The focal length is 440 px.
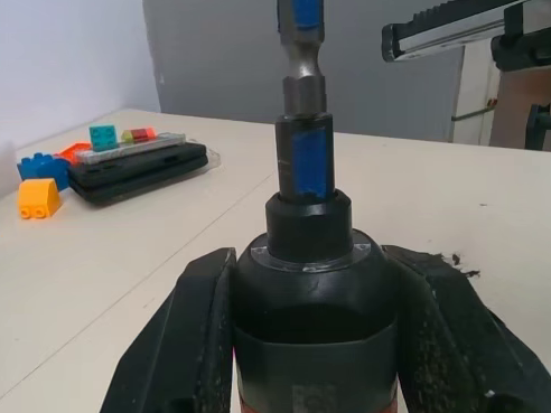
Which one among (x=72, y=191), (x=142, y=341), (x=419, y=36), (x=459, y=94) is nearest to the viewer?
(x=142, y=341)

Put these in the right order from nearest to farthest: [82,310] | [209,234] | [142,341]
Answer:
[142,341] → [82,310] → [209,234]

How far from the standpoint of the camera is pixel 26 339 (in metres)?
0.293

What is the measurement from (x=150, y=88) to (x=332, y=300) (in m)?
0.938

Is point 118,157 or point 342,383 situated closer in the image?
point 342,383

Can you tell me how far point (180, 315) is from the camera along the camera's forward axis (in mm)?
71

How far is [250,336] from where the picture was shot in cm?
8.0

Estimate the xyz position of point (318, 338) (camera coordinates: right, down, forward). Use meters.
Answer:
(0.007, 0.023, 0.075)

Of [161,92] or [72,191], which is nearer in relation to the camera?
[72,191]

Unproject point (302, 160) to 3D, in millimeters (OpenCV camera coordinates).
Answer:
(5, -8, 78)

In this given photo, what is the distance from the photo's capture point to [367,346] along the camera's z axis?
0.076 m

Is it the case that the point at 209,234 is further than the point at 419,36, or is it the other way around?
the point at 209,234

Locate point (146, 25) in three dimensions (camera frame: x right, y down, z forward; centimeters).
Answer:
(-26.0, -36.5, 89.6)

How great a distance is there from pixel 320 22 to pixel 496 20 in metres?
0.073

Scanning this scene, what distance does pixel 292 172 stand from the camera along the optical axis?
79mm

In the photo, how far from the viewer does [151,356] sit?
0.064m

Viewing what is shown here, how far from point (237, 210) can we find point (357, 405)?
0.376 m

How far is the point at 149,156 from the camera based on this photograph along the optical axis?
51.4cm

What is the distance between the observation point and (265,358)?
79mm

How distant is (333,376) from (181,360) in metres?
0.028

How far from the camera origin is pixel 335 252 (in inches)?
3.11

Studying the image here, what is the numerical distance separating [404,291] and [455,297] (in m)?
0.011

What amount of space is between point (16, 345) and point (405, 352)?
0.964 ft
